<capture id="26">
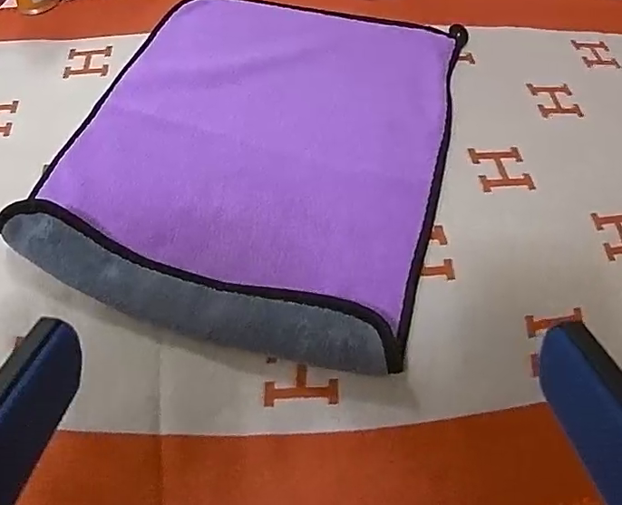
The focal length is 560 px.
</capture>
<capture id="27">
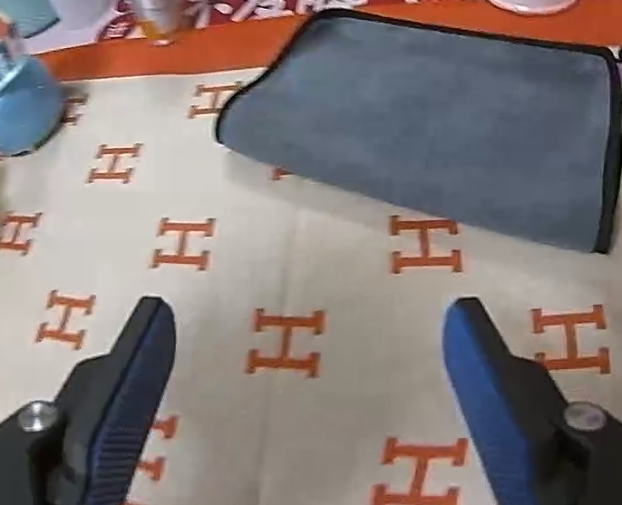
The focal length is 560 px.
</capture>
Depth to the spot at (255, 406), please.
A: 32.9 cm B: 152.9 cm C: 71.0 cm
A

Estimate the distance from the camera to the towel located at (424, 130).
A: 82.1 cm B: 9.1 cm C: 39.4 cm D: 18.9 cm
C

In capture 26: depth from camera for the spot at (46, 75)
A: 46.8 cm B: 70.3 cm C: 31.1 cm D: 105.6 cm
A

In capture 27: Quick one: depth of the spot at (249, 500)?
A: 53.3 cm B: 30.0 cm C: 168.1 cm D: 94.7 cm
B

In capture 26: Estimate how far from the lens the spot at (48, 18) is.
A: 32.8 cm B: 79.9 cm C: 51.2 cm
C

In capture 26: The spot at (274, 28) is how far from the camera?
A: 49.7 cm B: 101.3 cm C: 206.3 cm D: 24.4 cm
A

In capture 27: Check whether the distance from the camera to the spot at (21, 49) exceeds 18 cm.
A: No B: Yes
B

